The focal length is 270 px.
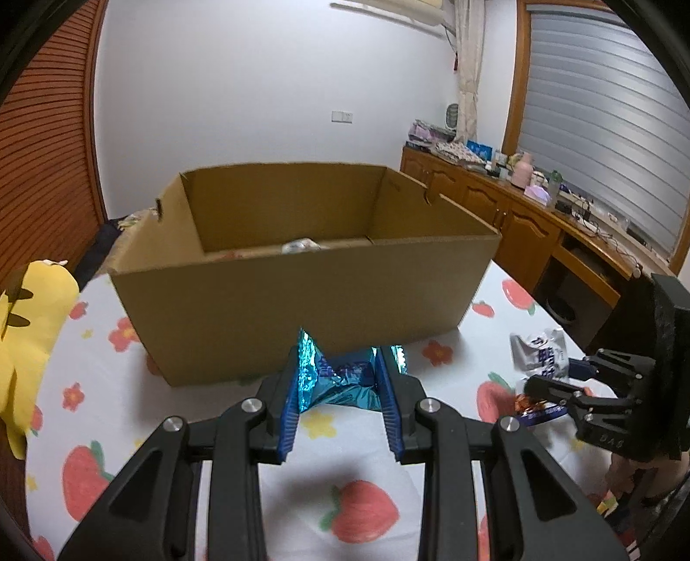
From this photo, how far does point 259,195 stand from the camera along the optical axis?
13.21 inches

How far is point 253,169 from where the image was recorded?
0.31 metres

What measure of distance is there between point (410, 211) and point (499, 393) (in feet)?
0.80

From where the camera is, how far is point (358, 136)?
1923mm

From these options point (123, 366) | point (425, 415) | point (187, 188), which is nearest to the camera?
point (425, 415)

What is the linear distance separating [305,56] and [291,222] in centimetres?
182.4

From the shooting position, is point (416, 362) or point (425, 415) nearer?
point (425, 415)

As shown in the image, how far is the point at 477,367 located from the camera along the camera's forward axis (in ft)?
0.78

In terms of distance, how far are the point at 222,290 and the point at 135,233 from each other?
0.09 meters

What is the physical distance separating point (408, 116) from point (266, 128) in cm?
117.1

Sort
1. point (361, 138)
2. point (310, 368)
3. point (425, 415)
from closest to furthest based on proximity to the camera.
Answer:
point (425, 415) < point (310, 368) < point (361, 138)

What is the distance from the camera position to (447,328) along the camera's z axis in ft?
0.89

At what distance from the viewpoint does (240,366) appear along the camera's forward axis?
19.2cm

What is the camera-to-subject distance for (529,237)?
45.12 inches

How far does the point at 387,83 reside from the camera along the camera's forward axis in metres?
1.69

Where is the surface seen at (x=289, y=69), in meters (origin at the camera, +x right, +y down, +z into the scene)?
(-0.385, -1.487, 1.416)

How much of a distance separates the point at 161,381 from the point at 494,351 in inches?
13.30

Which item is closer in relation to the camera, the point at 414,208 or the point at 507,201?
the point at 414,208

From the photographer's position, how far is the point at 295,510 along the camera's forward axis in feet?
0.41

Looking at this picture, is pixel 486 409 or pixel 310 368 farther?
pixel 486 409

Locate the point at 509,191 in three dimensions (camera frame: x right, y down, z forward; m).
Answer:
(0.910, -0.500, 1.225)

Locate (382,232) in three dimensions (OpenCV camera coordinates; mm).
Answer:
(56, -71, 392)

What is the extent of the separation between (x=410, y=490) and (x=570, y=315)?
1.65 meters
